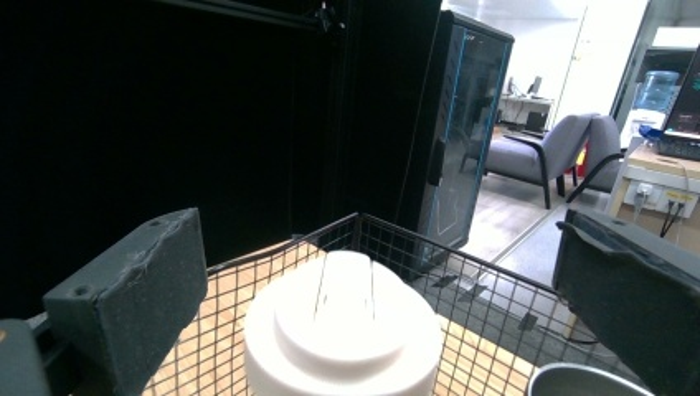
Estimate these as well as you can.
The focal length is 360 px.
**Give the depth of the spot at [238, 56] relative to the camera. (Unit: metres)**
1.139 m

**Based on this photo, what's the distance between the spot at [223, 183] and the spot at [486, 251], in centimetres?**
150.6 cm

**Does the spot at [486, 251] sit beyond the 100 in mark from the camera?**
no

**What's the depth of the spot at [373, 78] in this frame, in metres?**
1.394 m

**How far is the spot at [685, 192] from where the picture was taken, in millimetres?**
1107 mm

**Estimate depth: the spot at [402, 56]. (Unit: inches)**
51.8 in

